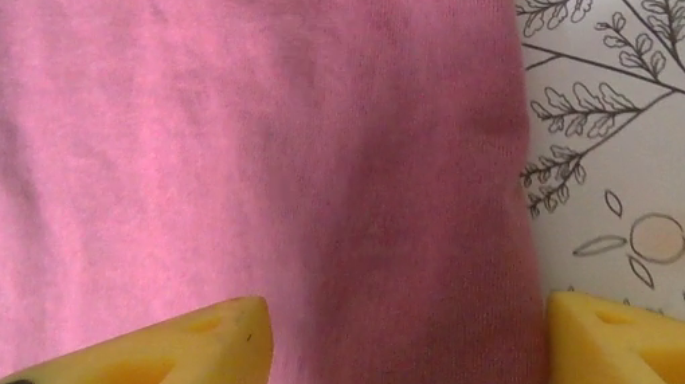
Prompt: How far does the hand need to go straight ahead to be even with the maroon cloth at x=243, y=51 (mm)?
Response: 41 millimeters

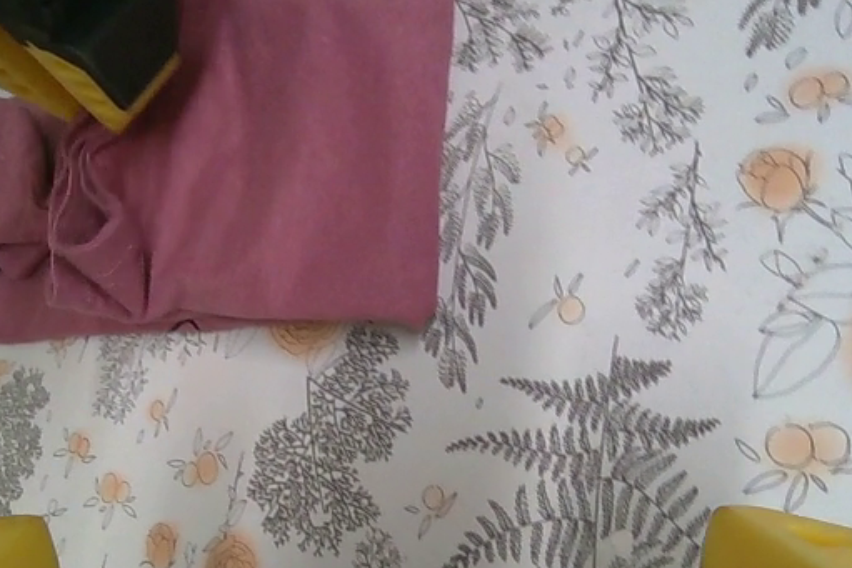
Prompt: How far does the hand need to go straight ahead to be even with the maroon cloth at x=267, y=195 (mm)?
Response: 191 millimeters

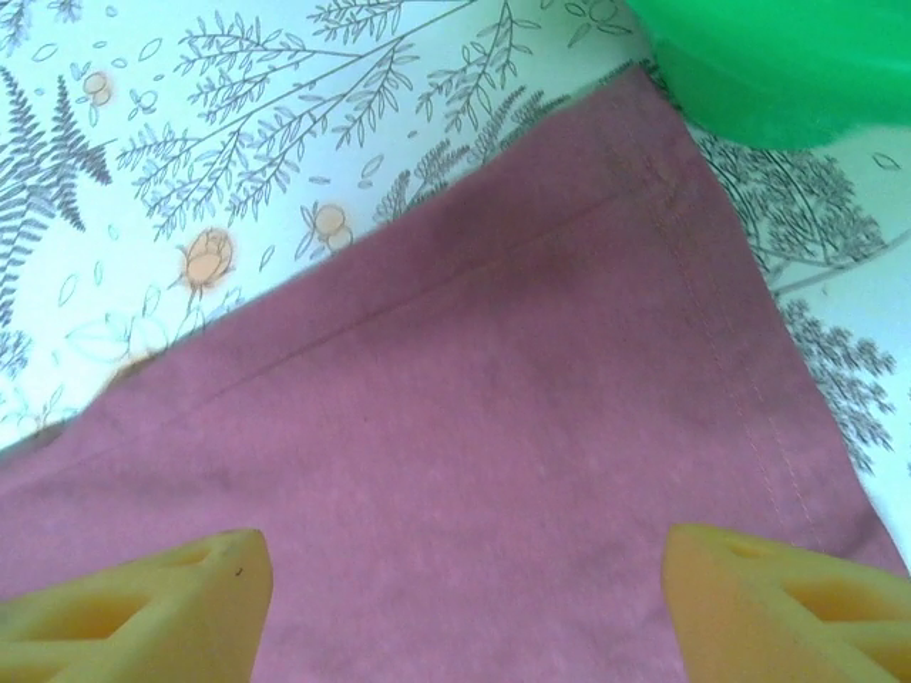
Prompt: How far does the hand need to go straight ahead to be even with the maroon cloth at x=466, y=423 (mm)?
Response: 70 millimeters

